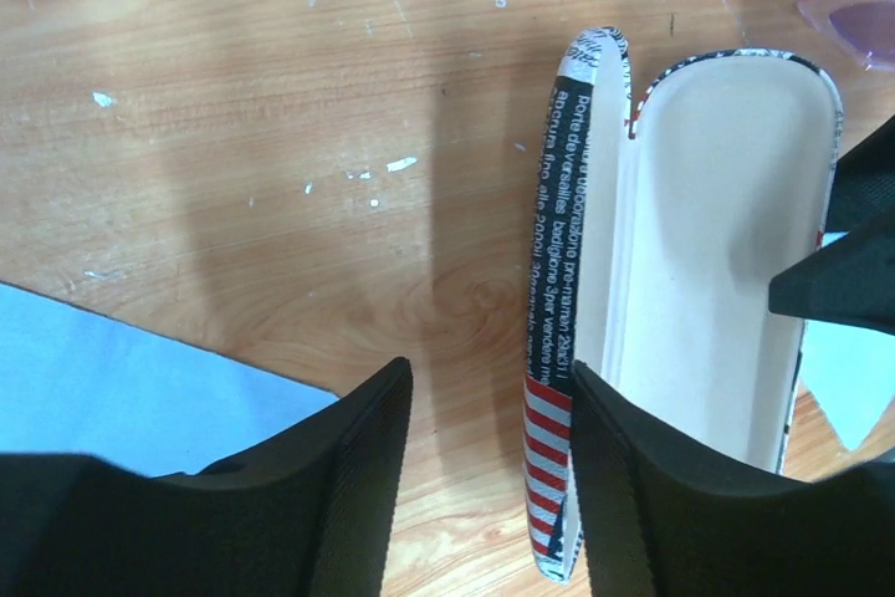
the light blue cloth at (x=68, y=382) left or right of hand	left
